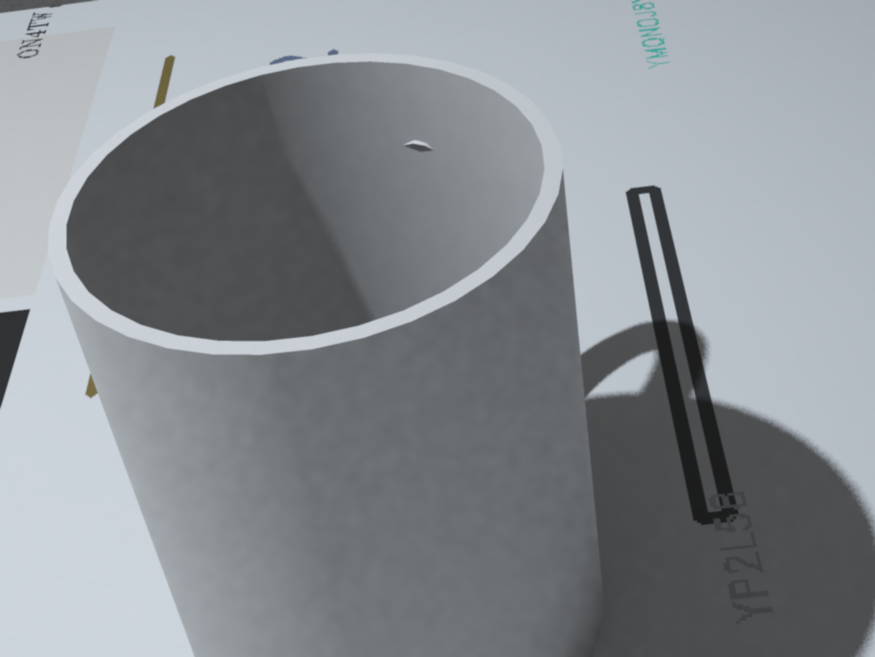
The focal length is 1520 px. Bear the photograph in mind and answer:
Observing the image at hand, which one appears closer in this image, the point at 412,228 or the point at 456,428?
the point at 456,428

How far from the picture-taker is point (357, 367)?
0.224 metres

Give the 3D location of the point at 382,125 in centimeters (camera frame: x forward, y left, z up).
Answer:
(29.2, 1.1, 3.9)

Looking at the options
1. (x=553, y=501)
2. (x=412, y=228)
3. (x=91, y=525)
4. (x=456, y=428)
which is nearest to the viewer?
(x=456, y=428)

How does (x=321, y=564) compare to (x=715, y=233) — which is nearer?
(x=321, y=564)

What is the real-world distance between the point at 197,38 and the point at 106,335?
0.320 m

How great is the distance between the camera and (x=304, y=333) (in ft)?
1.059

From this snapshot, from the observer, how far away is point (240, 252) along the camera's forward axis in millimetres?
304

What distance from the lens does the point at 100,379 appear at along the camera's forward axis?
9.73 inches

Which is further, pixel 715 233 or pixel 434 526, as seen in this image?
pixel 715 233

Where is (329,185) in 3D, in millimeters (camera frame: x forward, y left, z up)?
(302, 21, 28)

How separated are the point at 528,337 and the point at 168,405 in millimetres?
57

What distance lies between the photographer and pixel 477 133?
0.281 m

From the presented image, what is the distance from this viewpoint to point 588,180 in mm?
435

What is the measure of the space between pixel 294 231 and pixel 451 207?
0.033m

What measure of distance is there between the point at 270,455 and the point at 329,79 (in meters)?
0.085

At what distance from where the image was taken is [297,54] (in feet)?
1.690

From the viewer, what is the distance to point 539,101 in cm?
47.2

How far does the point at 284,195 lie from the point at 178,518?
0.075 metres

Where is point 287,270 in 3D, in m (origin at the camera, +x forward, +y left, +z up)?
(0.312, 0.031, 0.012)

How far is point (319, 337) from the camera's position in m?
0.222

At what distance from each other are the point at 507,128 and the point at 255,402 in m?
0.075

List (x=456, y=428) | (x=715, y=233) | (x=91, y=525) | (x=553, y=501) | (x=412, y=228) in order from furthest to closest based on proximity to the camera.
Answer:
1. (x=715, y=233)
2. (x=91, y=525)
3. (x=412, y=228)
4. (x=553, y=501)
5. (x=456, y=428)
